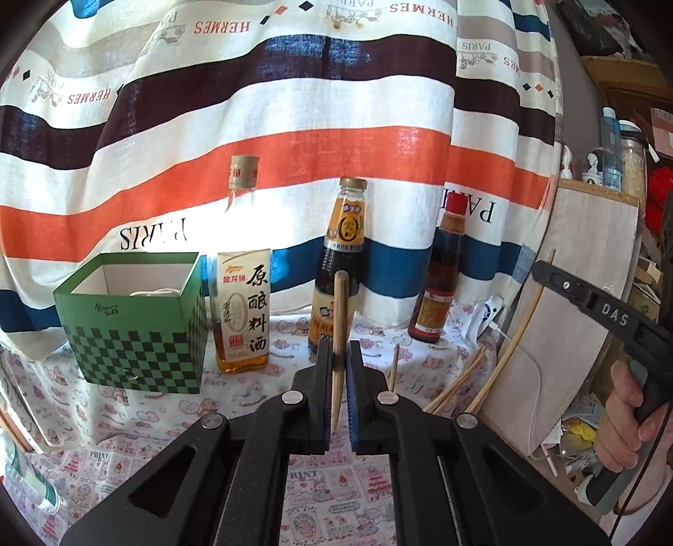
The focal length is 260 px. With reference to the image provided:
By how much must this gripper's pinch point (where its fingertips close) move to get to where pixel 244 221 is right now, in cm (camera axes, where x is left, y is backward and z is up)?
(9.3, -12.0, 9.6)

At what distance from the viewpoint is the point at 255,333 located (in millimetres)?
294

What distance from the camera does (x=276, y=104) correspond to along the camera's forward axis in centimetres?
23.2

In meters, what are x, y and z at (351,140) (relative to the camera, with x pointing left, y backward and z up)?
(-0.020, -0.286, 0.174)

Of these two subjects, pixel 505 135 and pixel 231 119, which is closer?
pixel 231 119

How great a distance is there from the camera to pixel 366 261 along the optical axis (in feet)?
1.096

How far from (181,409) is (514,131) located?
63.0 cm

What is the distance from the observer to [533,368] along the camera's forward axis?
1.150 ft

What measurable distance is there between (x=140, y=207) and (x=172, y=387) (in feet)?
0.757

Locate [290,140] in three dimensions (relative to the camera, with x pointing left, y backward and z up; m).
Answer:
(0.050, -0.257, 0.157)

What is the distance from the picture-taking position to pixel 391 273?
30.9 cm

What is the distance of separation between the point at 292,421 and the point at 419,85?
0.315 m

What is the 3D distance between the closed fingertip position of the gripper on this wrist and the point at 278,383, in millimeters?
215

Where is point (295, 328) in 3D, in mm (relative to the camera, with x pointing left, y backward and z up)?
(64, -413, -78)

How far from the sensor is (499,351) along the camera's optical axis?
43.7 cm

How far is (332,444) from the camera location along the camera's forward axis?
367 mm

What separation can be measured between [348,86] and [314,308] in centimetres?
29.4

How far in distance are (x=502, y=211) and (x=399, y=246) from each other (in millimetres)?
201

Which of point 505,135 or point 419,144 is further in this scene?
point 505,135

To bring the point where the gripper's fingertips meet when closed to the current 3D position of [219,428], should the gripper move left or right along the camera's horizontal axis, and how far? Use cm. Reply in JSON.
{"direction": "left", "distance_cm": 3.3}

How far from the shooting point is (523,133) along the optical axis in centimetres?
30.4

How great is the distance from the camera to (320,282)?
0.331 meters

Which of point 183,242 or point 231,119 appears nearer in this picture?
point 231,119

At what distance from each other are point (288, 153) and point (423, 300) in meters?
0.304

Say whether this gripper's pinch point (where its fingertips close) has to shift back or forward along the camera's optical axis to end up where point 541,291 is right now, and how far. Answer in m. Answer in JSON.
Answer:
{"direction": "forward", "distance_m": 0.048}
